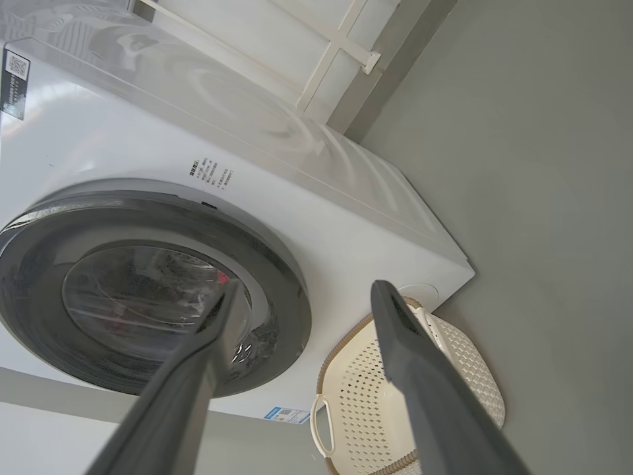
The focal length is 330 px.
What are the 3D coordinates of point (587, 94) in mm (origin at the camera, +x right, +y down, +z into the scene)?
(433, -229, 545)

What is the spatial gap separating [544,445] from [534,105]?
1.873 ft

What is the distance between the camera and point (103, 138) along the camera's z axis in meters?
0.352

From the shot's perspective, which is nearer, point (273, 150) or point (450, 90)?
point (273, 150)

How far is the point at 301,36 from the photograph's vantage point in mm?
1163

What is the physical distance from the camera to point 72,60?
13.94 inches

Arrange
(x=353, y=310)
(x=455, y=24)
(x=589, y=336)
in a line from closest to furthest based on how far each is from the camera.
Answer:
1. (x=589, y=336)
2. (x=353, y=310)
3. (x=455, y=24)

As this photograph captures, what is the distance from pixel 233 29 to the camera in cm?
111.7

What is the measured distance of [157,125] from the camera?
0.363 meters

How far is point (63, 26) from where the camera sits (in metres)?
0.416

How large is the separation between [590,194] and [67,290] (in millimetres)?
772

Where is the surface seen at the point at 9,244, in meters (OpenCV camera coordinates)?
(-0.371, 0.007, 0.358)

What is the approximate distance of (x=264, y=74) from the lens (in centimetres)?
119.0

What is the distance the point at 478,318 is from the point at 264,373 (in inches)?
14.78

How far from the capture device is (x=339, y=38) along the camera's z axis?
3.776 feet

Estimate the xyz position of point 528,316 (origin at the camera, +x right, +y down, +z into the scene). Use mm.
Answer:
(310, 116, 482)

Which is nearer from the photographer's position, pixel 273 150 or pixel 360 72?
pixel 273 150

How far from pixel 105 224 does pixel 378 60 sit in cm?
110.2

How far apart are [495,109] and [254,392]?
76.2 centimetres

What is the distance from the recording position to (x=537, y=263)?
0.503m

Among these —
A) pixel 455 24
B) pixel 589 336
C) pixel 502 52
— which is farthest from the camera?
pixel 455 24

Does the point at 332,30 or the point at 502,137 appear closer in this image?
the point at 502,137

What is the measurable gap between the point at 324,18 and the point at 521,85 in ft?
2.442
